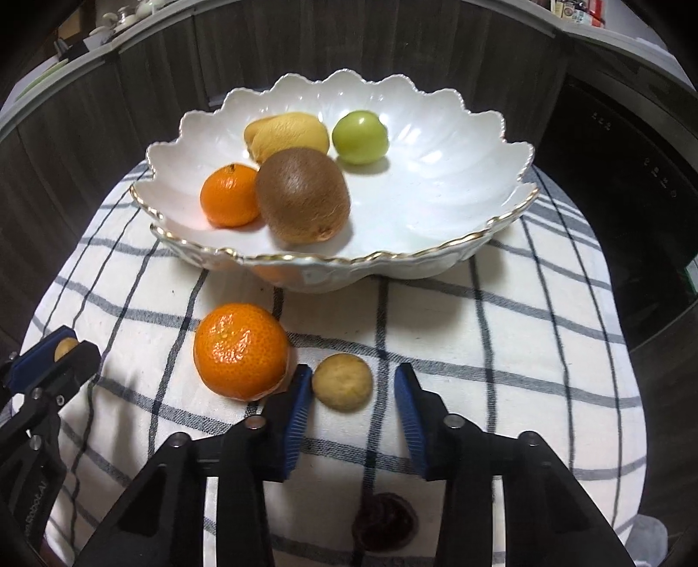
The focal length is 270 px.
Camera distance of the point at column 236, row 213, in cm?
Roughly 15.2 cm from the viewpoint.
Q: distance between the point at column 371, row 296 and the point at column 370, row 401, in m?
Looks like 0.059 m.
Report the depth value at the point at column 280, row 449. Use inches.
2.8 in.
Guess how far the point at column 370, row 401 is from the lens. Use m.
It's roughly 0.124 m from the lens.
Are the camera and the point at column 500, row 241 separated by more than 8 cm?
yes
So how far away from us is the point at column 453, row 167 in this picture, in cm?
Somewhere near 20.1 cm.
